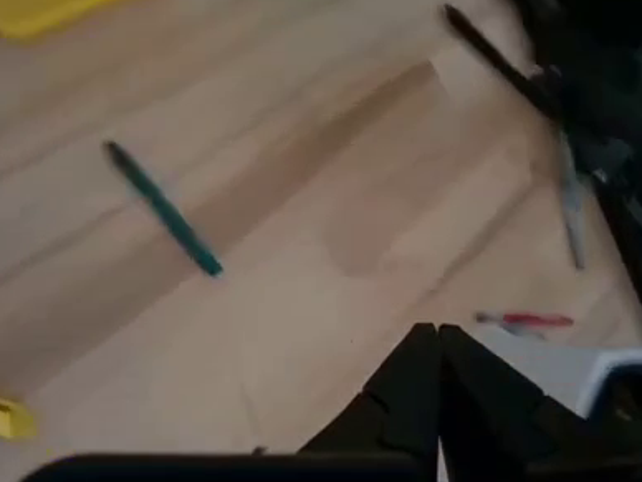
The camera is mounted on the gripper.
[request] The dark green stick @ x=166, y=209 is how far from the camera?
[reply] 30.5 cm
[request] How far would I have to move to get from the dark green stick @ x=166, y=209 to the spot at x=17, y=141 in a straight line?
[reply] 7.3 cm
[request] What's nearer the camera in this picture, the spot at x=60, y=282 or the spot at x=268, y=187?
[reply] the spot at x=60, y=282
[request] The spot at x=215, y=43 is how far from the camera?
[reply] 32.3 cm
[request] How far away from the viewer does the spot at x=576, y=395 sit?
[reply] 26.7 cm
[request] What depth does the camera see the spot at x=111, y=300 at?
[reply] 29.1 cm
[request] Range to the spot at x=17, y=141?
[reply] 27.6 cm
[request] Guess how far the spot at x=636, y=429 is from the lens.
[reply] 26.0 cm
